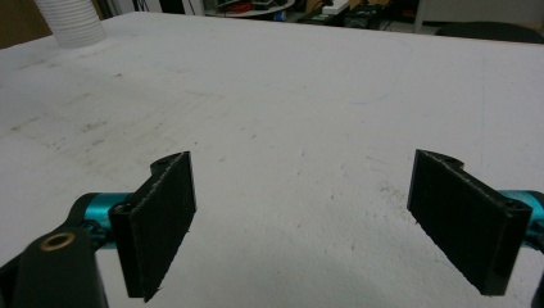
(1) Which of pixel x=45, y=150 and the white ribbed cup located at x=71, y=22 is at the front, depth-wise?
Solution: Pixel x=45, y=150 is closer to the camera.
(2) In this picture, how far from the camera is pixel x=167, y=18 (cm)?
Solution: Roughly 53 cm from the viewpoint.
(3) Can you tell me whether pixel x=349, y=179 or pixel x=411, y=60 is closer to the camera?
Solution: Should be pixel x=349, y=179.
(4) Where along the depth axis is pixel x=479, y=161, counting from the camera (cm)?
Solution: Looks like 17 cm.
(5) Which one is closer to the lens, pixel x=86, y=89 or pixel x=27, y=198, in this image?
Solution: Pixel x=27, y=198 is closest.
